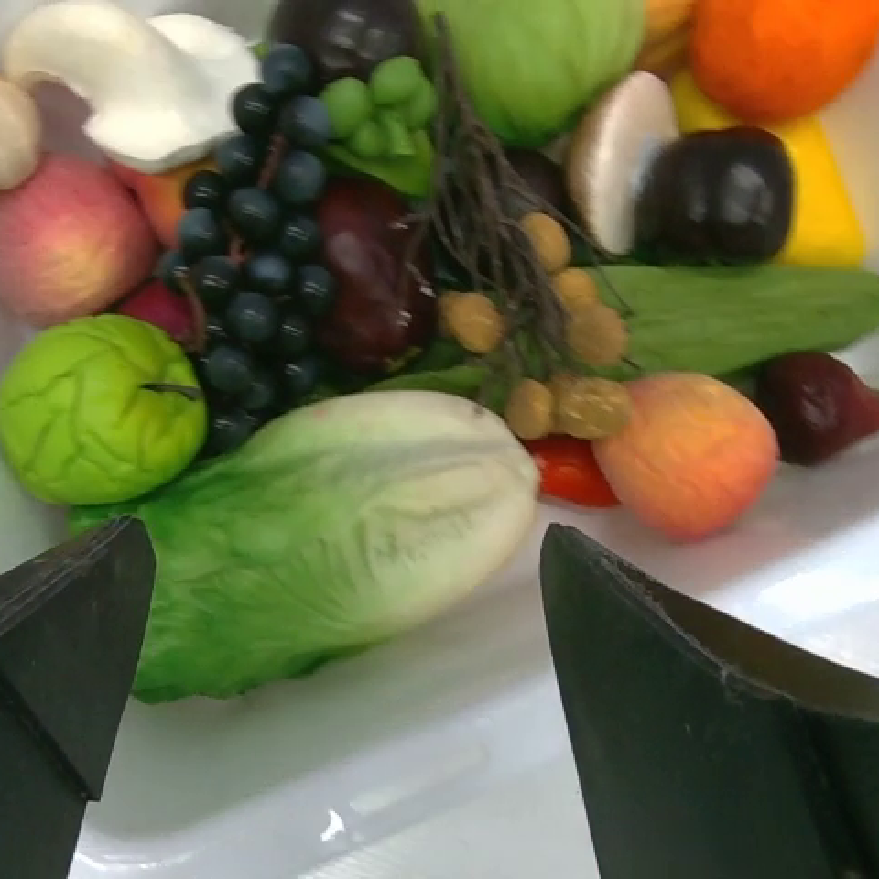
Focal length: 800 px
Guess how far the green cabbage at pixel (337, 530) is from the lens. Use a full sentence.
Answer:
The distance between the lens and the green cabbage at pixel (337, 530) is 26.8 cm.
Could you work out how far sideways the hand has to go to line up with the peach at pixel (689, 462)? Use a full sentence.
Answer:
I need to move sideways to line up with the peach at pixel (689, 462), and the move is 11.8 cm to the right.
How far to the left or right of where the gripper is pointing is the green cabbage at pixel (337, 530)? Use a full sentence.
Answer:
In the left-right direction, the green cabbage at pixel (337, 530) is displaced from the claw by 0.6 cm to the left.
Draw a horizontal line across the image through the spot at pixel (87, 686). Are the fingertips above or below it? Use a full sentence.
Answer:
The fingertips appear above the spot at pixel (87, 686) in the image.
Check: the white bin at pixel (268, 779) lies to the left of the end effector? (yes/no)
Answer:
Yes
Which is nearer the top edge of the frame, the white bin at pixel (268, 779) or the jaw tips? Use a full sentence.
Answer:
The jaw tips are closer to the top edge than the white bin at pixel (268, 779).
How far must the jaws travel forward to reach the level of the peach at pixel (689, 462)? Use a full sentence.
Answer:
The fingertips would draw level with the peach at pixel (689, 462) after a forward move of 9.4 cm.
